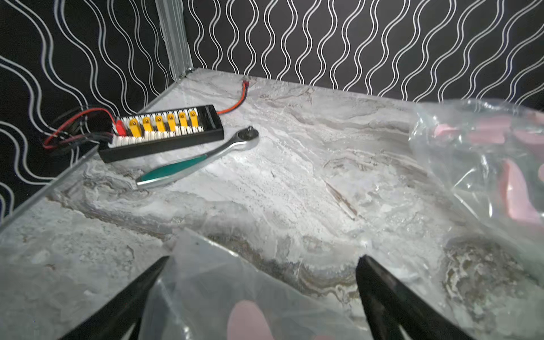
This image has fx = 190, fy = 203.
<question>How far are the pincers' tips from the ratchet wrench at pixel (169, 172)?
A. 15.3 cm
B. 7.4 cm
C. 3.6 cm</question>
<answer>A</answer>
